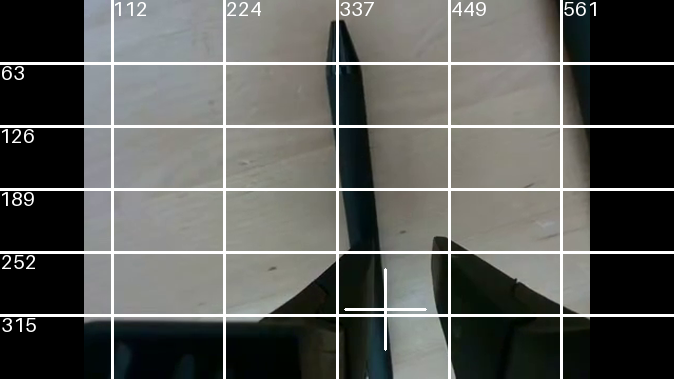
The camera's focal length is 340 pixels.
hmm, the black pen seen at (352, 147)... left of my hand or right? left
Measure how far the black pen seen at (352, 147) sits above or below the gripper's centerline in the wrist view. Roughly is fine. 33 millimeters up
